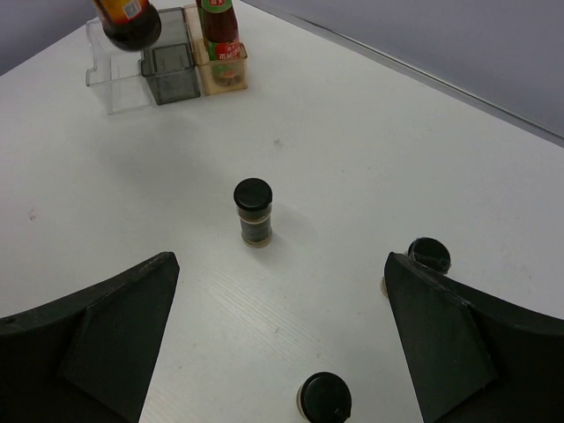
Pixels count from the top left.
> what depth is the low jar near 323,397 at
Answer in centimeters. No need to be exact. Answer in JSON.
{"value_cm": 27}
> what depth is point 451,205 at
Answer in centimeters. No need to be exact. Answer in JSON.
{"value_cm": 48}
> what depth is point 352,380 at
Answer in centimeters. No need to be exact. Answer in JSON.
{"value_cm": 37}
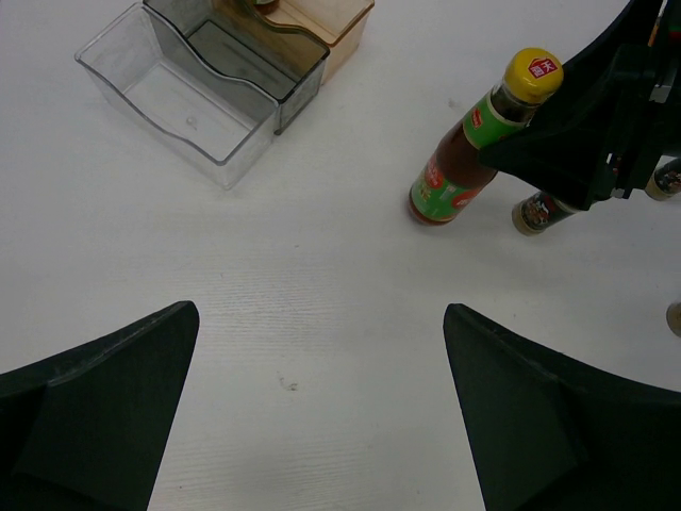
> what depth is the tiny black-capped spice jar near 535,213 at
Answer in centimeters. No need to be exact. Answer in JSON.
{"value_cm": 41}
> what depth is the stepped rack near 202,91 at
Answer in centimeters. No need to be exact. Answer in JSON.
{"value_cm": 42}
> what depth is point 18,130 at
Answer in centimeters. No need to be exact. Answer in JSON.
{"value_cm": 39}
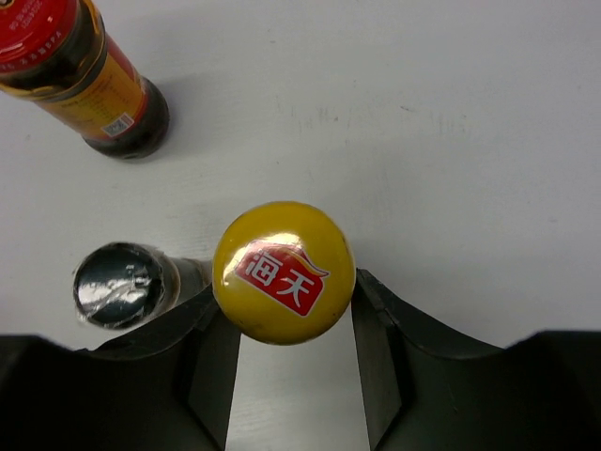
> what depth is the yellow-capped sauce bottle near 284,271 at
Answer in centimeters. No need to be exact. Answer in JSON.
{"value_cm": 9}
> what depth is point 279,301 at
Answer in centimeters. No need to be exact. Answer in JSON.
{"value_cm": 9}
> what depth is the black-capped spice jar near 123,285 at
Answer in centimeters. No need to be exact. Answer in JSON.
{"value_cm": 17}
